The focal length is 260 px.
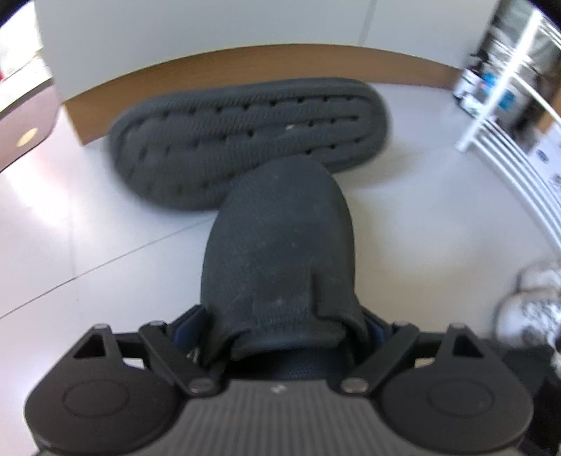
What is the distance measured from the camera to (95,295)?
0.205 metres

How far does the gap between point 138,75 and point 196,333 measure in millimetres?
336

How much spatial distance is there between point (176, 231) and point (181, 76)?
23.1 centimetres

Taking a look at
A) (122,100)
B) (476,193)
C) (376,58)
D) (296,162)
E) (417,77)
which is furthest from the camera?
(417,77)

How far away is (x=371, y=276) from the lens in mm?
250

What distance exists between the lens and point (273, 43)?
29.8cm

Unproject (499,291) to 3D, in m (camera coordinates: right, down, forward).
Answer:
(0.311, 0.063, 0.262)

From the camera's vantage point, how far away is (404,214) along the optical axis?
29.4 centimetres

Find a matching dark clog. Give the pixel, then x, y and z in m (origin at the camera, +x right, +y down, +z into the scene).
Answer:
(277, 246), at (-0.001, 0.000, 0.134)

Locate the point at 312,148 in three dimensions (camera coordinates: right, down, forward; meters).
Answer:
(0.032, -0.095, 0.236)

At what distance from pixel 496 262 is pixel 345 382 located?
1.239ft

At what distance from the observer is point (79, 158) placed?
0.911ft

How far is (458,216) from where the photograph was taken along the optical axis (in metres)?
0.310

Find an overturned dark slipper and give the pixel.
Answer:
(245,140)

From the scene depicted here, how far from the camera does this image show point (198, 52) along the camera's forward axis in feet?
0.866

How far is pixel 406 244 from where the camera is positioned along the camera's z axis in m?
0.274

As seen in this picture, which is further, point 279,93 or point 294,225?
point 279,93

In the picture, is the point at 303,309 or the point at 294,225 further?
the point at 294,225

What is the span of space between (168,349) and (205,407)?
0.103 feet
